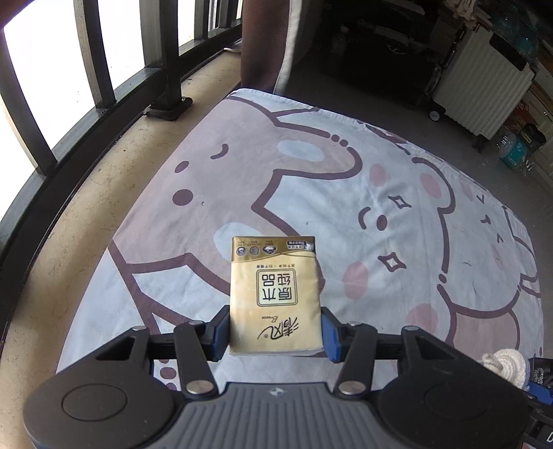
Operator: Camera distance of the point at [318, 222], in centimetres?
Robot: 28.3 cm.
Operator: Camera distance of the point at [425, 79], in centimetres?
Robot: 69.2 cm.
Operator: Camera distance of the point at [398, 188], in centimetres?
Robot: 33.7 cm.
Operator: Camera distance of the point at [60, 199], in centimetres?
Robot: 22.6 cm.
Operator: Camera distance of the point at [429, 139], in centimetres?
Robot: 76.4 cm.
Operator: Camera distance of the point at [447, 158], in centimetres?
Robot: 73.5 cm.
